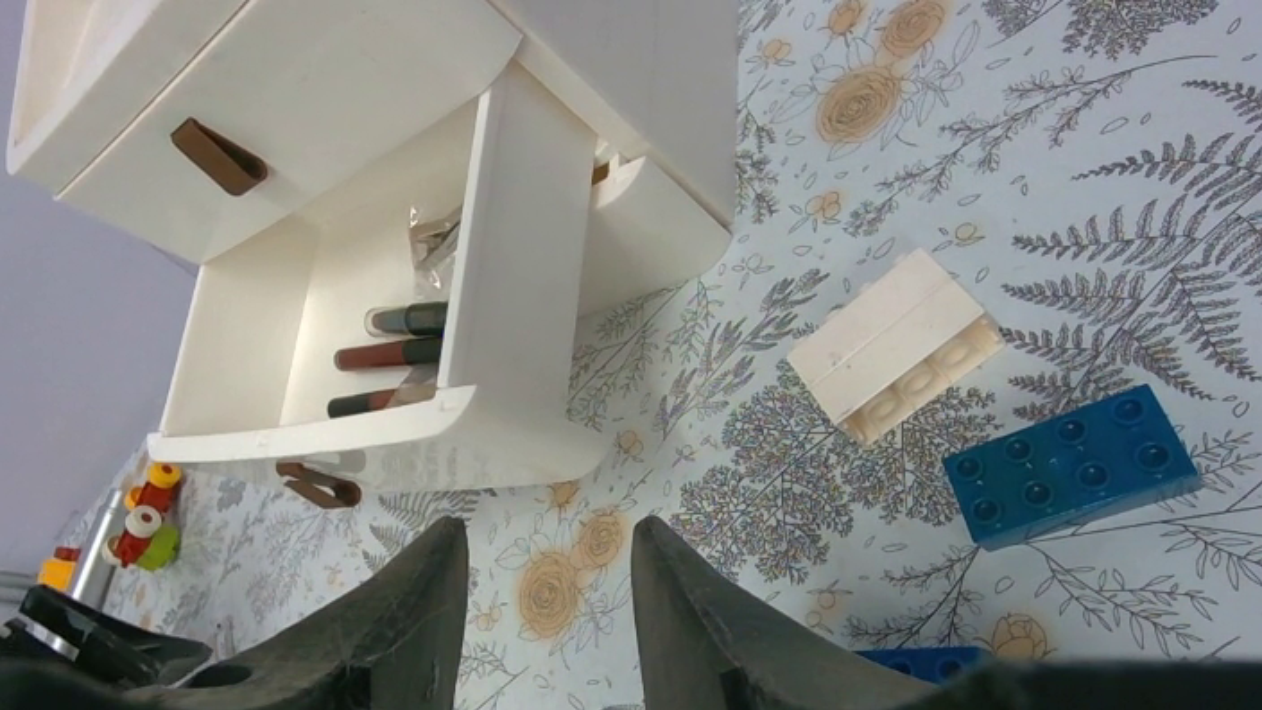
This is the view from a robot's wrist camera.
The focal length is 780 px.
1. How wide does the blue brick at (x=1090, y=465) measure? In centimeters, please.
3.4
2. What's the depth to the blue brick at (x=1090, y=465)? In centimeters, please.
23.8
